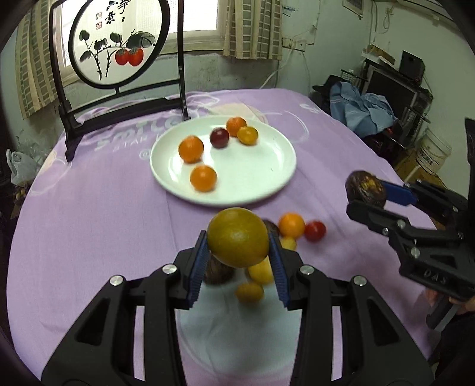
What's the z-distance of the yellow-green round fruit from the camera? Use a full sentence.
The distance between the lens and the yellow-green round fruit is 99 mm.
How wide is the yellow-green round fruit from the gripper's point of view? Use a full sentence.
The yellow-green round fruit measures 37 mm across.
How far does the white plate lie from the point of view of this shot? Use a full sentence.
The white plate is at a depth of 298 mm.
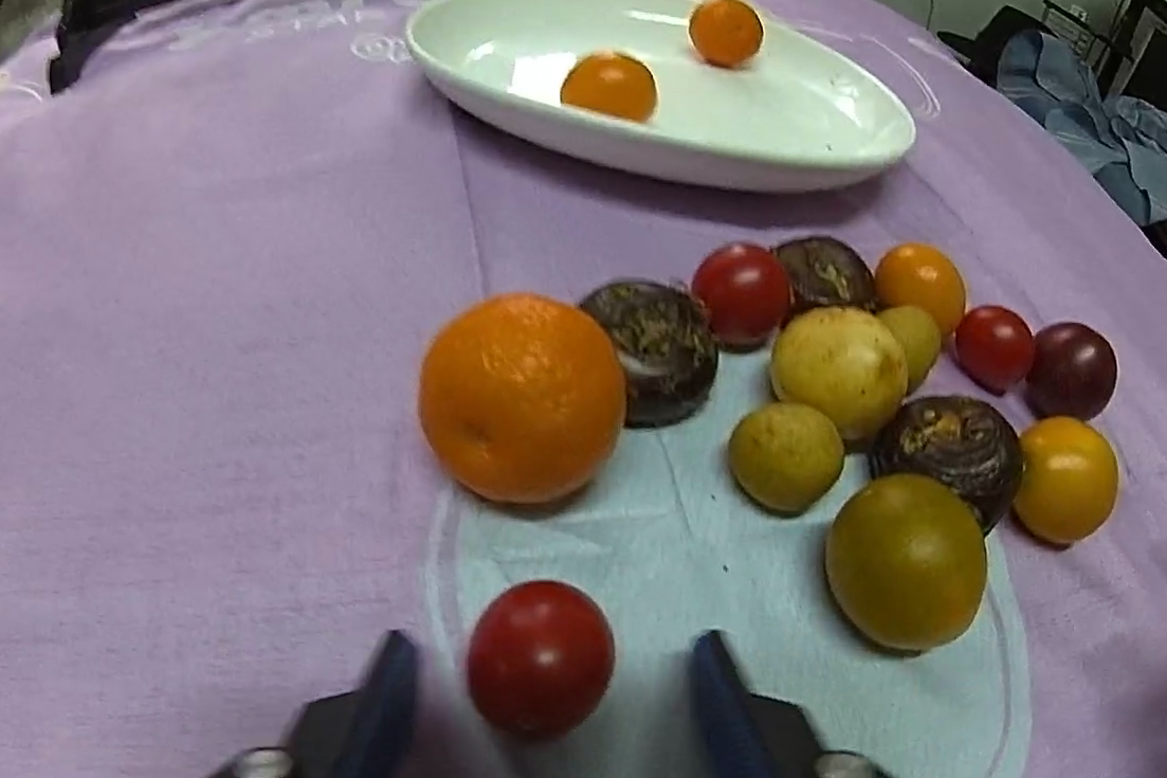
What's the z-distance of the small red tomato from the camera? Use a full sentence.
The distance between the lens and the small red tomato is 107 mm.
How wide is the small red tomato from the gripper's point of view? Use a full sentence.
The small red tomato measures 28 mm across.
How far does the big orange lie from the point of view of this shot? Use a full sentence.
The big orange is at a depth of 125 mm.
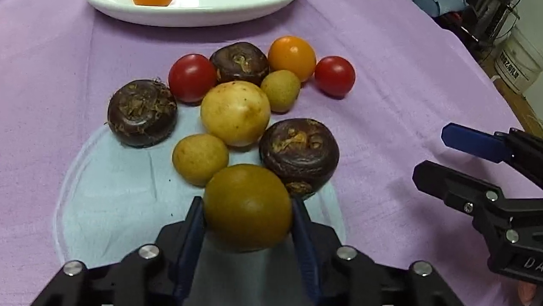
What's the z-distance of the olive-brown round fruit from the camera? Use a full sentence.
The distance between the lens and the olive-brown round fruit is 99 mm.
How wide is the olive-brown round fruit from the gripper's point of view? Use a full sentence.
The olive-brown round fruit measures 37 mm across.
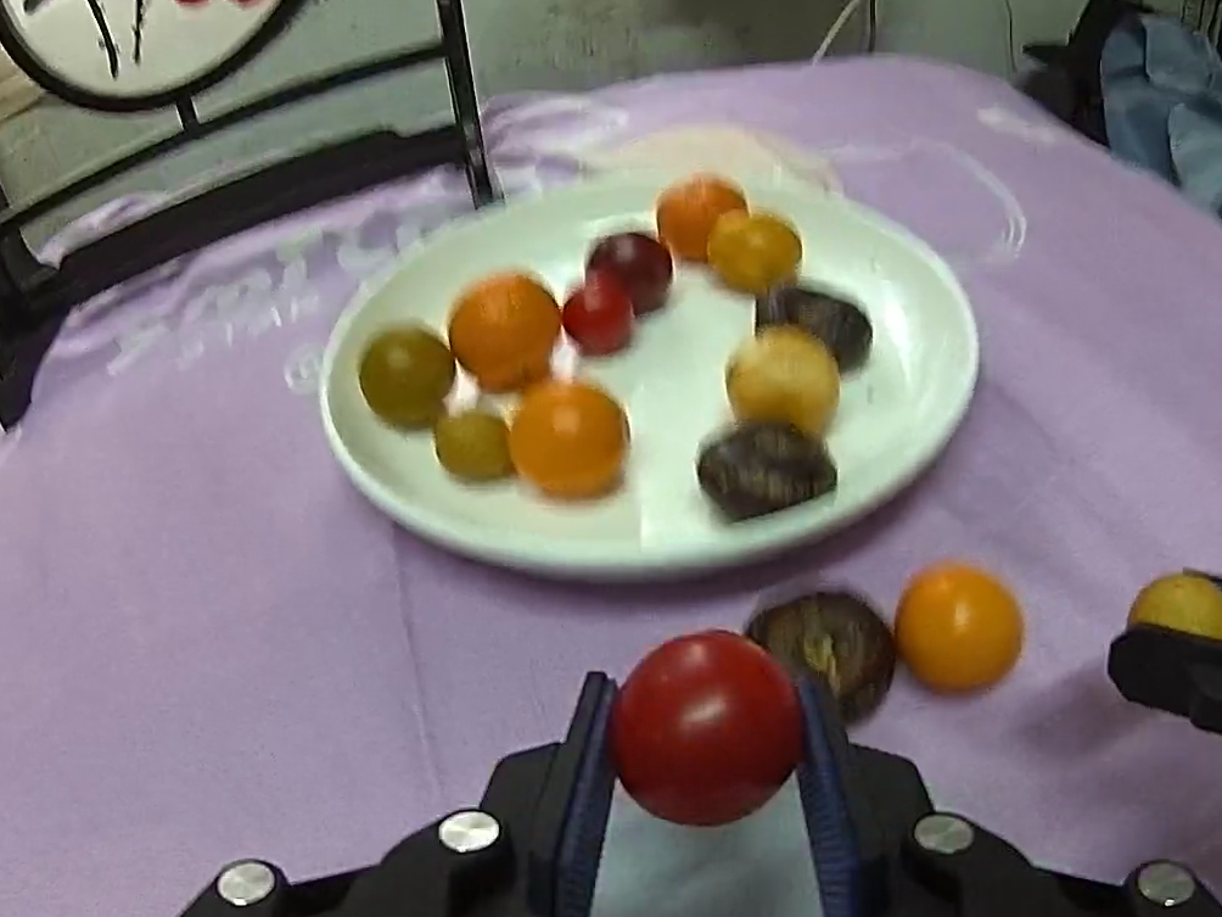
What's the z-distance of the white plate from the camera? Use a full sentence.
The distance between the lens and the white plate is 316 mm.
